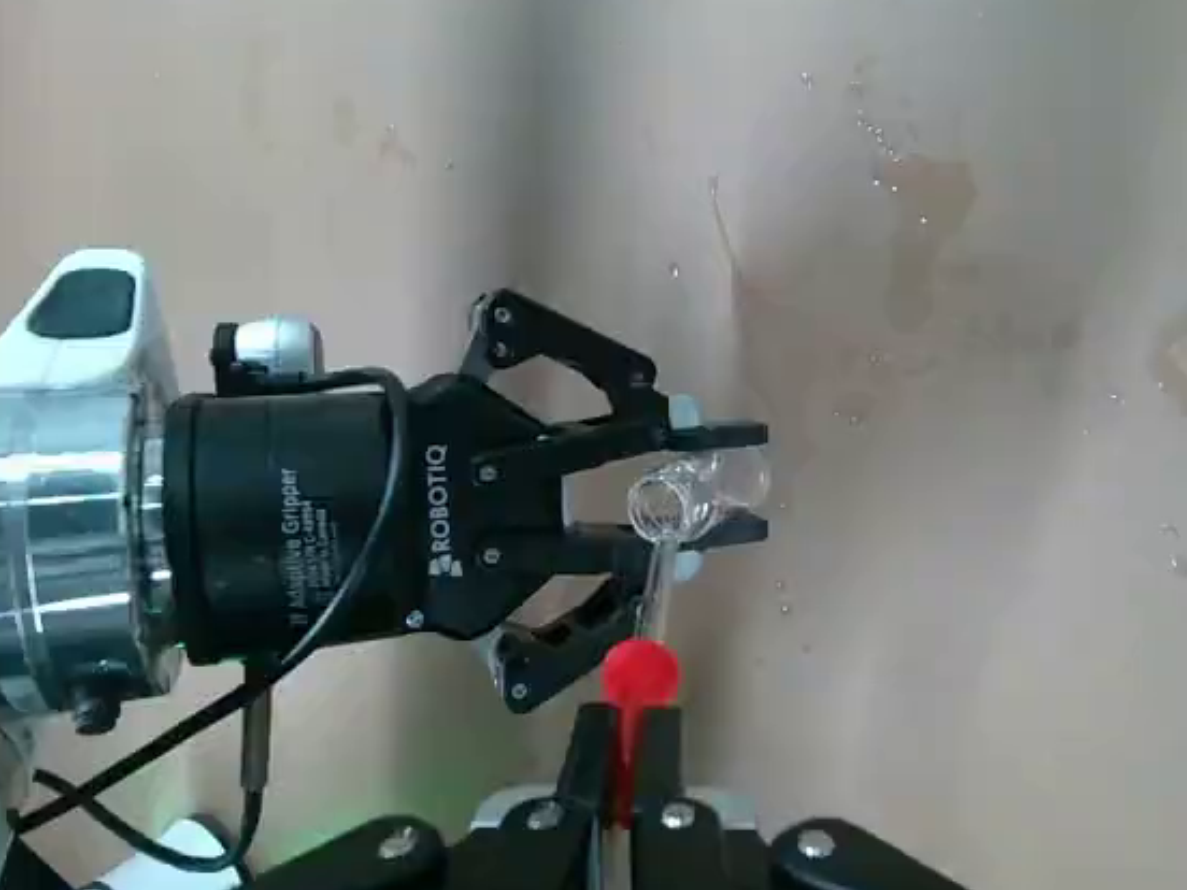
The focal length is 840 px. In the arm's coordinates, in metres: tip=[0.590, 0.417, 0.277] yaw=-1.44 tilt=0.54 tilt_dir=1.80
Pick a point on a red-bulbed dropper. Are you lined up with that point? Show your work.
Red-bulbed dropper: at (641, 669)
Where the gripper would land: (966, 483)
Offset right in the picture ≈ -0.006 m
Offset up in the picture ≈ 0.009 m, ignoring height (the point only appears below the landing spot because of the viewpoint)
Picture right, in the arm's axes = (cos(yaw), sin(yaw)) = (cos(-1.44), sin(-1.44)) = (0.130, -0.991)
Picture up, in the arm's axes = (-sin(yaw), cos(yaw)) = (0.991, 0.130)
Move = offset right × picture right + offset up × picture up = -0.006 × (0.130, -0.991) + 0.009 × (0.991, 0.130) = (0.008, 0.007) m
New position = tip + move = (0.590, 0.417) + (0.008, 0.007) = (0.598, 0.424) m
Distance to move = √(0.008² + 0.007²) = 0.011 m
Lined up (within 0.02 m)? 0.011 < 0.02, so yes
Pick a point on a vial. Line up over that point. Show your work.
Vial: at (667, 506)
Where the gripper would land: (966, 483)
Offset right in the picture ≈ -0.053 m
Offset up in the picture ≈ 0.020 m, ignoring height (the point only appears below the landing spot because of the viewpoint)
Picture right, in the arm's axes = (cos(yaw), sin(yaw)) = (cos(-1.44), sin(-1.44)) = (0.130, -0.991)
Picture up, in the arm's axes = (-sin(yaw), cos(yaw)) = (0.991, 0.130)
Move = offset right × picture right + offset up × picture up = -0.053 × (0.130, -0.991) + 0.020 × (0.991, 0.130) = (0.013, 0.055) m
New position = tip + move = (0.590, 0.417) + (0.013, 0.055) = (0.603, 0.472) m
Distance to move = √(0.013² + 0.055²) = 0.057 m
Lined up before moving (within 0.02 m)? 0.057 ≥ 0.02, so no
